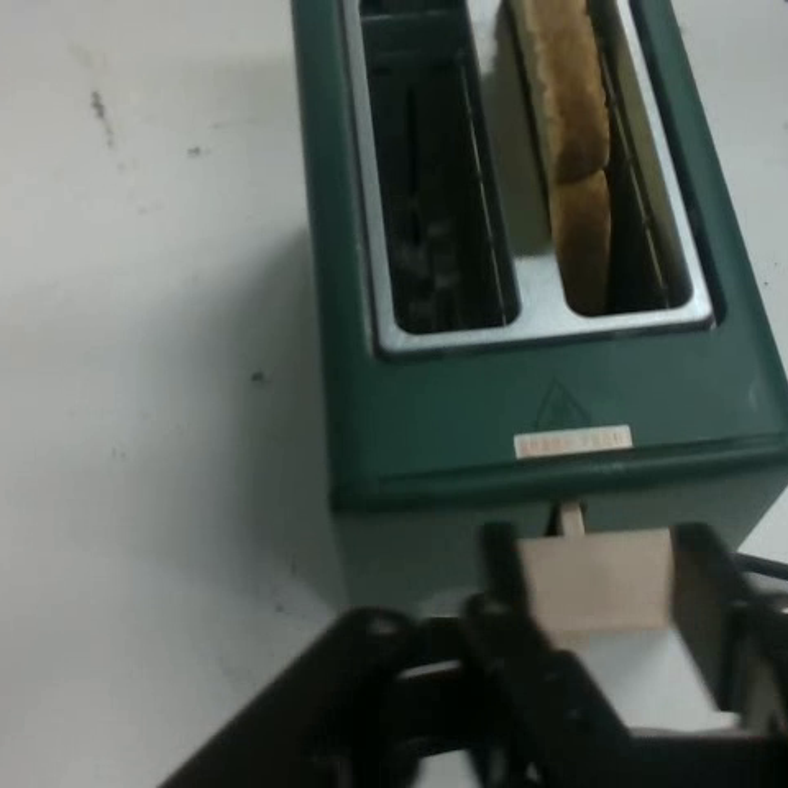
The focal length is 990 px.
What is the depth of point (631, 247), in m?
0.315
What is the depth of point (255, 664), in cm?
38.5
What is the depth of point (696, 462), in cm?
25.5
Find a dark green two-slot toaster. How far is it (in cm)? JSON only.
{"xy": [563, 445], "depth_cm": 25.3}
